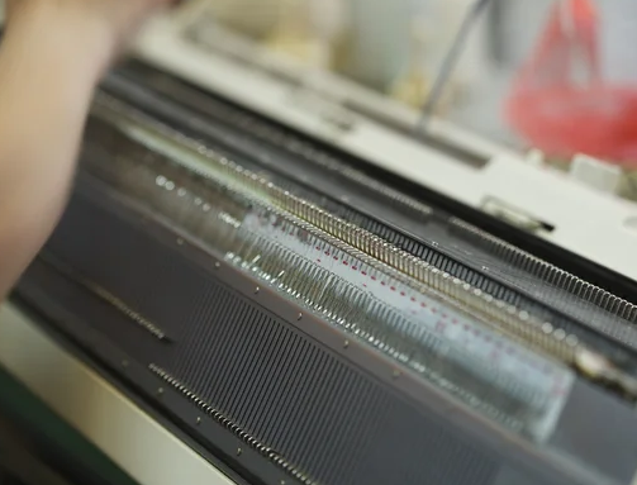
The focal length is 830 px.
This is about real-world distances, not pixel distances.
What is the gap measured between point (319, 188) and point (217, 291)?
0.47 feet

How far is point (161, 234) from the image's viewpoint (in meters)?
0.75

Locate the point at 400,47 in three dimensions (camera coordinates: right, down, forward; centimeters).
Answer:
(11, -27, 115)

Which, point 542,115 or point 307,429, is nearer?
point 307,429

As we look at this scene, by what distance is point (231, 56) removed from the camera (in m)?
1.07

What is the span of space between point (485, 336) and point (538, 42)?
701mm

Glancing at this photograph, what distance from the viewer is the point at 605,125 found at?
38.9 inches

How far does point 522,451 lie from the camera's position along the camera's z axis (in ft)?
1.73

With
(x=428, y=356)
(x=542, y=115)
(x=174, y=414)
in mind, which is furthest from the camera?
(x=542, y=115)

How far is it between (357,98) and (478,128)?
0.55 ft

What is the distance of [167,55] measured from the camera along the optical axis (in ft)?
3.41

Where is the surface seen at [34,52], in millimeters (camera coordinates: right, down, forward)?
(-236, -158, 688)

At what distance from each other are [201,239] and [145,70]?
377mm

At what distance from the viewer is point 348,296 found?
638 millimetres

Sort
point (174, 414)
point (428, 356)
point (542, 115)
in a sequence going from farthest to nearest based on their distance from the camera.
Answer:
1. point (542, 115)
2. point (174, 414)
3. point (428, 356)

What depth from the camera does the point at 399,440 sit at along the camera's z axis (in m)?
0.59

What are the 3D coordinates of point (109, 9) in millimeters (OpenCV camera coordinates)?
(-198, -221, 782)

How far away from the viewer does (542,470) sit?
20.5 inches

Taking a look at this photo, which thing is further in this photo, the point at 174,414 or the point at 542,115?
the point at 542,115

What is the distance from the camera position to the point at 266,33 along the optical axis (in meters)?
1.21

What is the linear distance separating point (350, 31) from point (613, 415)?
0.81 metres

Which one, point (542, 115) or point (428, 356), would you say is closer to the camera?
point (428, 356)

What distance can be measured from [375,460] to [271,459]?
0.09 meters
